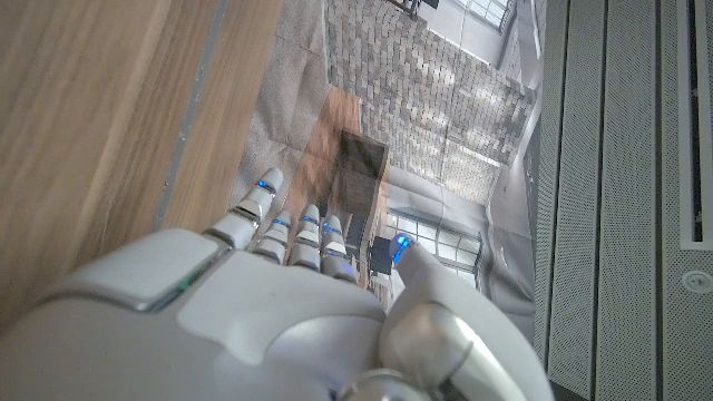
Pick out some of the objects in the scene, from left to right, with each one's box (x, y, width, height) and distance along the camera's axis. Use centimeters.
brown wooden cabinet: [0, 0, 282, 330], 14.8 cm
wooden panel: [77, 0, 140, 264], 17.4 cm
wooden panel: [163, 0, 119, 231], 32.2 cm
wooden panel: [284, 87, 76, 130], 58.0 cm
black monitor: [369, 236, 23, 39], 57.5 cm
wooden panel: [377, 151, 15, 68], 59.6 cm
window: [382, 212, 100, 56], 63.6 cm
gray perforated metal panel: [534, 1, 33, 362], 153.3 cm
gray perforated metal panel: [548, 0, 57, 398], 117.9 cm
gray perforated metal panel: [595, 0, 61, 400], 100.5 cm

